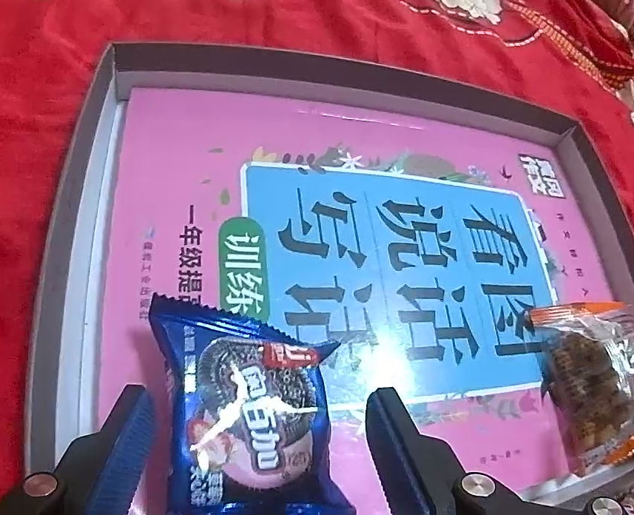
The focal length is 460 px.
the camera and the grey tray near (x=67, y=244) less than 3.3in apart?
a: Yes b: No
b
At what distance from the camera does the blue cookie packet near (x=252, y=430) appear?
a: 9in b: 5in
b
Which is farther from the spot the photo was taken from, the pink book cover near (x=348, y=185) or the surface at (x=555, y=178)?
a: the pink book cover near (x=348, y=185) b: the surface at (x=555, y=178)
b
